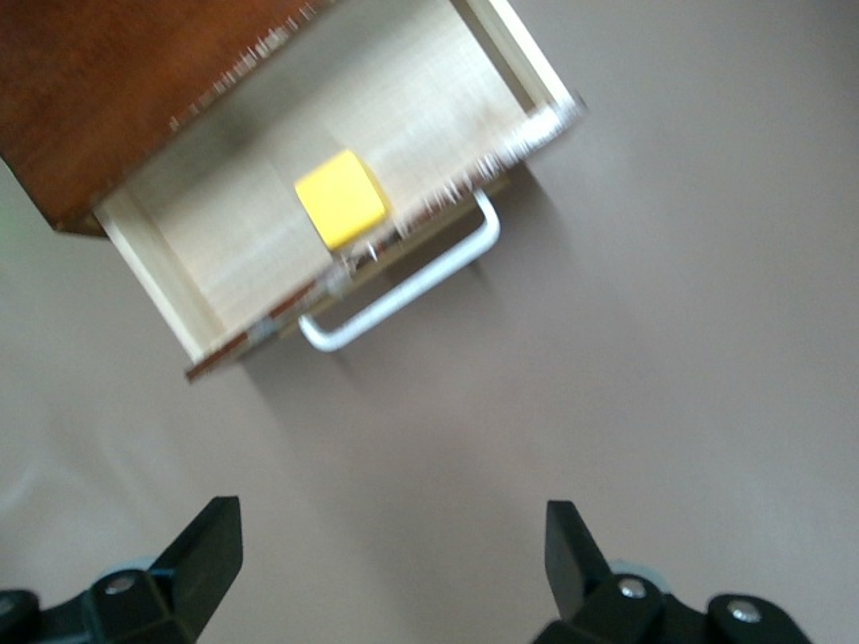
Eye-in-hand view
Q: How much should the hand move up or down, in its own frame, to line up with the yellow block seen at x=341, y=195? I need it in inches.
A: up by 5.0in
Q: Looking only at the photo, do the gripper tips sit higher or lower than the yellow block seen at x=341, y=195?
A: lower
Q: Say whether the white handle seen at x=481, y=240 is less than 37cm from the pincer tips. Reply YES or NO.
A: YES
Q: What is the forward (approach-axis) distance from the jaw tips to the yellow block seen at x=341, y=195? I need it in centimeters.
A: 21.8cm
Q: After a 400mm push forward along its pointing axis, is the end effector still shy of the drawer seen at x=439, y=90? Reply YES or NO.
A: NO
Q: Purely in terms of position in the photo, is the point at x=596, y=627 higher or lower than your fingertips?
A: lower
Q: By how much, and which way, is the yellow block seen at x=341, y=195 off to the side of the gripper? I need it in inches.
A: left by 2.0in
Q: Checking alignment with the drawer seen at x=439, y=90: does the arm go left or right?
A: right
